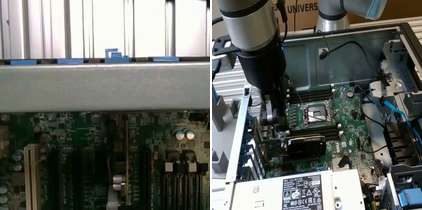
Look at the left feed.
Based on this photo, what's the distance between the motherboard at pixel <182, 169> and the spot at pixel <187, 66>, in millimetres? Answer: 166 millimetres
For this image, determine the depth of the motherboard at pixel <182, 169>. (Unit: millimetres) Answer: 240 millimetres
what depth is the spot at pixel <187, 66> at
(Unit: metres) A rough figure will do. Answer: 0.10 metres
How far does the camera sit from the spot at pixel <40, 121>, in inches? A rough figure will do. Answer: 10 inches
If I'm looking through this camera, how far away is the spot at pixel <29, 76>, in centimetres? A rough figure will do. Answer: 10 centimetres
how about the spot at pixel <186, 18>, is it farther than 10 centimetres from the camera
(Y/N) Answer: Y
